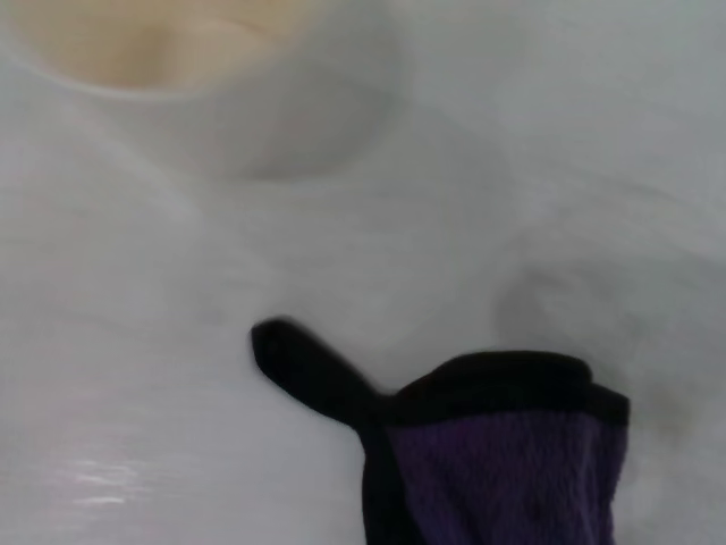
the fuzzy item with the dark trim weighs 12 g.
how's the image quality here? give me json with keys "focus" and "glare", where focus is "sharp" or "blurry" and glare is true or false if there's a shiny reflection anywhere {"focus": "blurry", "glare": true}
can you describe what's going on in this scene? a pale grey-white surface fills most of the view, with a purple fuzzy cloth with black edging and a black loop at the bottom. at the top left there's part of a round, light-coloured container with a tan inside, cut off by the edge of the photo.
depth from camera for the cup at (170, 45) I'd estimate 222mm.
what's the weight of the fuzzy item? 12 g
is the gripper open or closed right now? can't tell, since no part of the gripper is visible in the photo.
